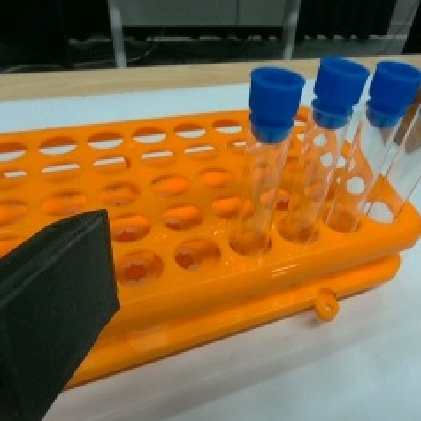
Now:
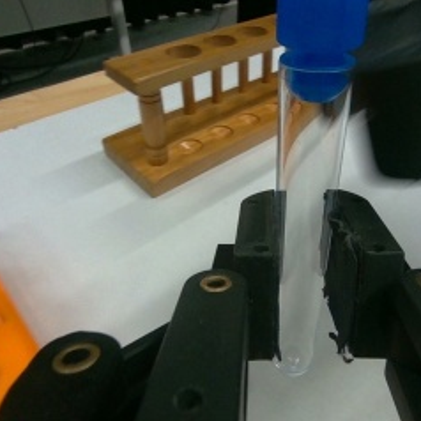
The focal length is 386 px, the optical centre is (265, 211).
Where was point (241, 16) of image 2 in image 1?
[406, 47]
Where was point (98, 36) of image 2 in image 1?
[261, 42]
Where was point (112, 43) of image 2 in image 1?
[273, 50]
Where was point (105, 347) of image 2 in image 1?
on the gripper
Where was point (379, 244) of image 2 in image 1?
on the gripper
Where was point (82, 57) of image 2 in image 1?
[244, 56]
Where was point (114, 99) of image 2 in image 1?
hidden
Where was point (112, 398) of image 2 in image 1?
on the gripper
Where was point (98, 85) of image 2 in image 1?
hidden
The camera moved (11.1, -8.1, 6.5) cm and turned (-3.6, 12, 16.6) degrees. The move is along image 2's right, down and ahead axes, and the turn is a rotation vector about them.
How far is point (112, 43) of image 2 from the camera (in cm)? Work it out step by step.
In image 1: (273, 50)
Lens distortion: small
Corrected for the turn = (273, 50) rotated by (3.6, -12, -16.6) degrees = (138, 32)
Disparity in x = 138 - 112 = 26 px
Pixels from centre = 138 - 265 = -127 px
Depth = (focal length × move right - pixels from centre × move ahead) / disparity = (386 × 11.1 - (-127) × 6.5) / 26 = (4284.6 - (-825.5)) / 26 = 5110.1 / 26 = 196.5 cm
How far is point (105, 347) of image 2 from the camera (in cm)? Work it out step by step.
In image 1: it moves with the camera, so can't triangulate
Estimated depth ≈ 5.9 cm
